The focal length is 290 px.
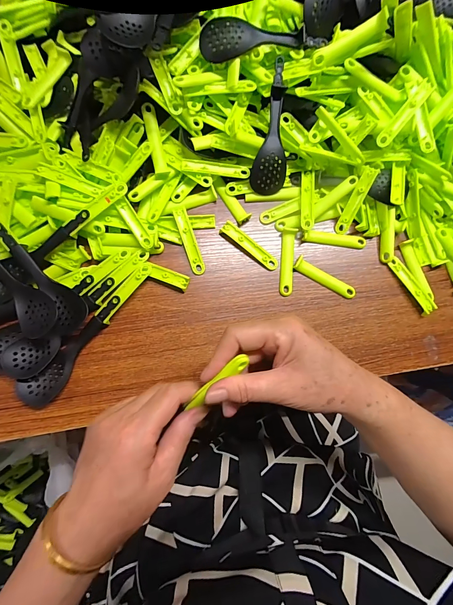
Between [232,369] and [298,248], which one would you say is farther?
[298,248]

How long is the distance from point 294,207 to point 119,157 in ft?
0.658

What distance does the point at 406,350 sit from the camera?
0.330m

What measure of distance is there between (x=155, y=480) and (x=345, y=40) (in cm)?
43.5

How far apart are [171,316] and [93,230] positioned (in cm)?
12.2

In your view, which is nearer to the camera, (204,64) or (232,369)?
(232,369)

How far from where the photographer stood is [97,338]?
0.310m

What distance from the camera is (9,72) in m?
0.325

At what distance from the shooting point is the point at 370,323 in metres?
0.333

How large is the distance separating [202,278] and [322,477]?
281 mm

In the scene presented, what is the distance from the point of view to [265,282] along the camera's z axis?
0.333 m

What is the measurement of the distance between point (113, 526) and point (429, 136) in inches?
17.81

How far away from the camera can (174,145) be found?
0.331 m

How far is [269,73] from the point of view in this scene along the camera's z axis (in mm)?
300

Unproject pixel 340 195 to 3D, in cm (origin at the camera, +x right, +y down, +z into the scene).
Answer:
(13.0, -12.2, 33.6)

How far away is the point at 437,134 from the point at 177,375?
1.264 feet

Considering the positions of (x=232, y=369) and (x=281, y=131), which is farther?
(x=281, y=131)

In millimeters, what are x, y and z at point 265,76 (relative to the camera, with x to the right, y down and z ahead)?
(40, -231, 301)

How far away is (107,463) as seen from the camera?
0.697 feet

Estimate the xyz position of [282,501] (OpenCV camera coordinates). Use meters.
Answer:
(0.059, 0.210, 0.310)

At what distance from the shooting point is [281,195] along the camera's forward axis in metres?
0.344
